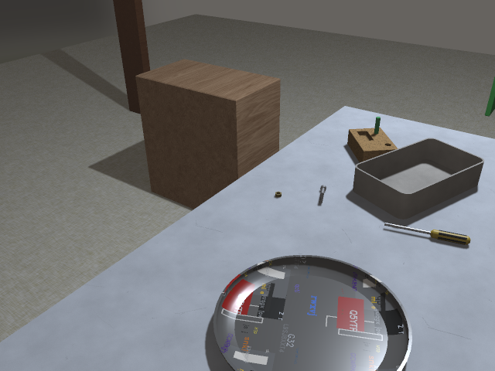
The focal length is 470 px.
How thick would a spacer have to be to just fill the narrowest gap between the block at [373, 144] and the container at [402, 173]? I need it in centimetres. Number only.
1.5
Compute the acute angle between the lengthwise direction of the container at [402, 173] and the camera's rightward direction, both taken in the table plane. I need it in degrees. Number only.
33
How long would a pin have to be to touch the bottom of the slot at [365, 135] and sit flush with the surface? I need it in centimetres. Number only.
0.8
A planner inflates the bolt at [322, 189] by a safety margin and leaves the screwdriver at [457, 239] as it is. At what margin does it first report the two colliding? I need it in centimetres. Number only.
10.0
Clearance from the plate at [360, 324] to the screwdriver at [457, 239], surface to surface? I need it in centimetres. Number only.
12.0
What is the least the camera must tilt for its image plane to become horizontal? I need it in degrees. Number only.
59
